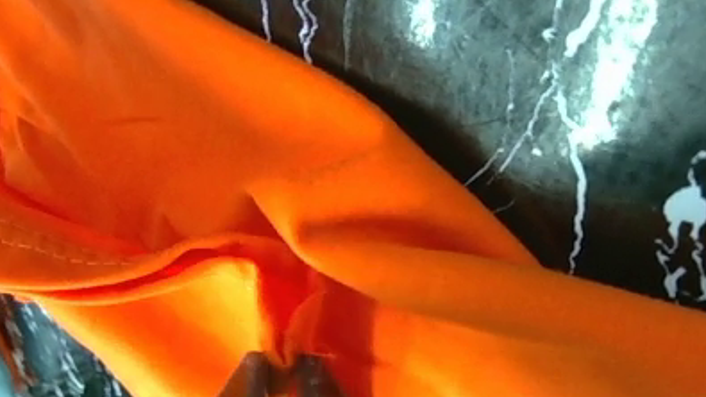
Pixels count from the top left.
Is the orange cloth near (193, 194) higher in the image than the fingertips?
Yes.
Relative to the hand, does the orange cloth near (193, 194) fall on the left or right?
Left!
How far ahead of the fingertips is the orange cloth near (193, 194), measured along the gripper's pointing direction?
The orange cloth near (193, 194) is 5.4 centimetres ahead.
